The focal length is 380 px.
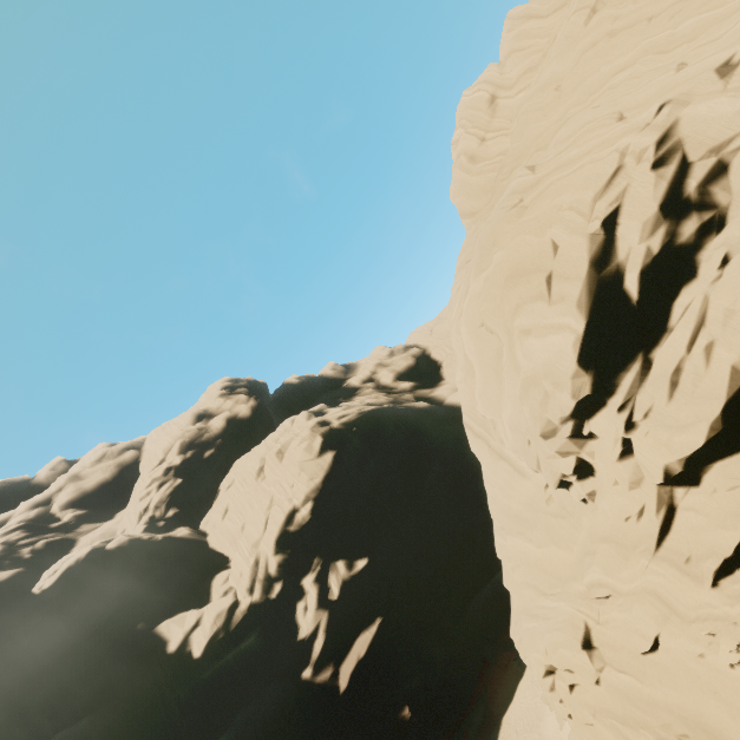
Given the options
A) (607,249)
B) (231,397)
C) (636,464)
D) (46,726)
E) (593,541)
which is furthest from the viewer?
(231,397)

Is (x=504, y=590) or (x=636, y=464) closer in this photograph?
(x=636, y=464)

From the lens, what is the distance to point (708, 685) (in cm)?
1353

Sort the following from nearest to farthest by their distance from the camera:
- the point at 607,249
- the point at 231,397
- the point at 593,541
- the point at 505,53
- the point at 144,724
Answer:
the point at 607,249 < the point at 593,541 < the point at 505,53 < the point at 144,724 < the point at 231,397

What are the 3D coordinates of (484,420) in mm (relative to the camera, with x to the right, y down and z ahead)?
(6882, 3057, 22806)

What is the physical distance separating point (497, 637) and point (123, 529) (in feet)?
188

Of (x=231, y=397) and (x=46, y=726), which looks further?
(x=231, y=397)

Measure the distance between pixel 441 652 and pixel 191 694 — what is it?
27.1 meters

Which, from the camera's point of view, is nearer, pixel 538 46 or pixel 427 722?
pixel 538 46

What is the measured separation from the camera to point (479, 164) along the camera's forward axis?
2623 cm

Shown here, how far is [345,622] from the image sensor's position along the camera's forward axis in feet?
141

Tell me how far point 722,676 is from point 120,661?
53.6 metres

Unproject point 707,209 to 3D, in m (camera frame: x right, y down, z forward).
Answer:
(11.15, -5.30, 12.54)

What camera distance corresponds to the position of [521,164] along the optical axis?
2161 cm

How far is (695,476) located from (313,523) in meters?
40.9

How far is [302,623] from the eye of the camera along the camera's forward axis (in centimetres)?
4248

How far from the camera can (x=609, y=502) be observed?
16.4 meters

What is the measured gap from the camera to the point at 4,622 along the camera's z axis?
4615 cm

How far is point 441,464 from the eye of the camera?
58.4m

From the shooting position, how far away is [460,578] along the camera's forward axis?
4517 centimetres

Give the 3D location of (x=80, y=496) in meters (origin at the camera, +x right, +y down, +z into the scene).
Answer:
(-53.48, 23.35, 69.48)

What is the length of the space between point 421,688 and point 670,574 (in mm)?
35617

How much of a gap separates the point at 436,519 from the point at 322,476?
16712mm
